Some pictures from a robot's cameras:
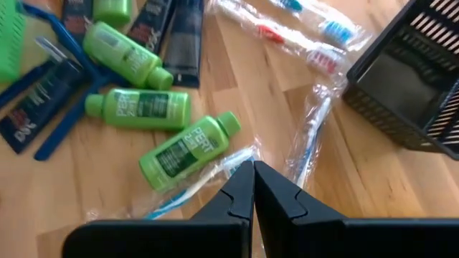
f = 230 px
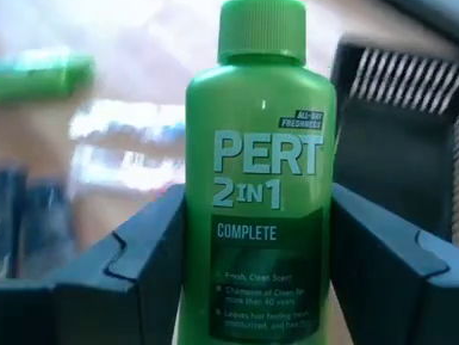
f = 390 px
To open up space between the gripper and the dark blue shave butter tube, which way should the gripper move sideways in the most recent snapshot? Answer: right
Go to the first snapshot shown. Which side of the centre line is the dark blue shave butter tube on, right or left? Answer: left
